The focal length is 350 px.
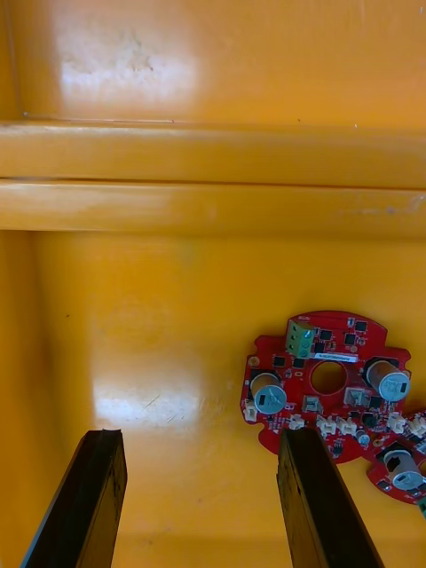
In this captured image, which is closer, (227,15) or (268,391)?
(227,15)

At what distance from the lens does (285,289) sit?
0.593 ft

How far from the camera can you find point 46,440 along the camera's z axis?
0.200 metres

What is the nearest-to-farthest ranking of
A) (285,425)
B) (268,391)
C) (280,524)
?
(268,391), (285,425), (280,524)

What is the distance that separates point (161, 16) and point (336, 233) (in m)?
0.116

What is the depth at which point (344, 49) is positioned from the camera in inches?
5.74

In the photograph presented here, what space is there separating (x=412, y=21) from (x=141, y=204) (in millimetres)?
139

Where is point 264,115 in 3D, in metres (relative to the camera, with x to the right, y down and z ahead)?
(0.026, -0.071, 0.154)

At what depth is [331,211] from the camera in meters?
0.104

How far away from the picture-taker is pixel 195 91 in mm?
152

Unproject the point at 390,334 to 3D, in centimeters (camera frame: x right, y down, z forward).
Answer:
(10.2, 3.2, 18.9)

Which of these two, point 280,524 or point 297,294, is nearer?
point 297,294

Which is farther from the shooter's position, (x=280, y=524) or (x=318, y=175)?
(x=280, y=524)

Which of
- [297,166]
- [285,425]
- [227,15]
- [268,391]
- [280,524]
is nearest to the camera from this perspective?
[297,166]

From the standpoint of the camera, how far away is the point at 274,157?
0.327 feet

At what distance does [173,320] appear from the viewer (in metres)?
0.187

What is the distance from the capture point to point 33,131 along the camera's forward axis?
0.319ft

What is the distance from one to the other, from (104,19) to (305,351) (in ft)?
0.571

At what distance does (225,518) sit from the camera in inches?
9.31

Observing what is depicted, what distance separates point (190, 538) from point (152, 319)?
6.78 inches

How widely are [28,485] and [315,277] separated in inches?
7.48

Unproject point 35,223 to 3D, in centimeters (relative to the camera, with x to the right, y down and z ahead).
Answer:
(-5.2, -1.6, 10.6)

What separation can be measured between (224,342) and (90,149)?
12.5 centimetres
